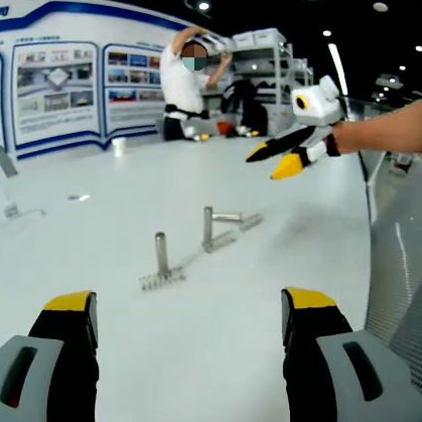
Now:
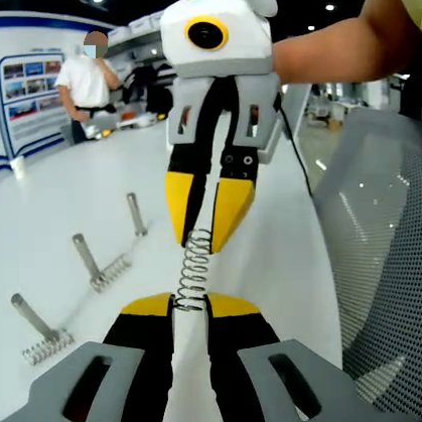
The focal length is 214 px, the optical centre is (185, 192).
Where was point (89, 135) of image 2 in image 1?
[187, 135]
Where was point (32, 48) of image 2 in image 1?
[138, 41]
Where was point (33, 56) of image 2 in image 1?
[138, 49]
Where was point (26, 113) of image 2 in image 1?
[125, 99]
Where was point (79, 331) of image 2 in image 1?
[188, 273]
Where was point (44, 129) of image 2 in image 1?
[141, 118]
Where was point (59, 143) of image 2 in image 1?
[152, 134]
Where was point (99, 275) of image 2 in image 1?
[210, 240]
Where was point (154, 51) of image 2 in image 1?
[254, 67]
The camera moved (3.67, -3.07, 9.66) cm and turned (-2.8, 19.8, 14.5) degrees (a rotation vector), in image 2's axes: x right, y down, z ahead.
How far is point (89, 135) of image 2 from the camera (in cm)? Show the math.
Match in image 1: (187, 135)
Lens distortion: too large to triangulate
Depth by eye ≈ 120.8 cm
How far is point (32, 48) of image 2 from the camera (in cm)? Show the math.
Match in image 1: (138, 41)
Lens distortion: too large to triangulate
Depth by eye ≈ 151.4 cm
